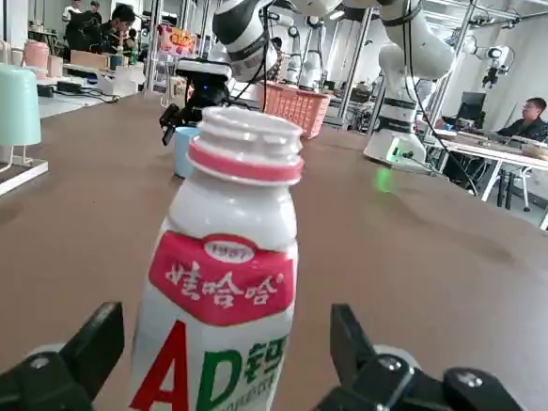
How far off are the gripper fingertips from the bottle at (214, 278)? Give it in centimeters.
approximately 5cm

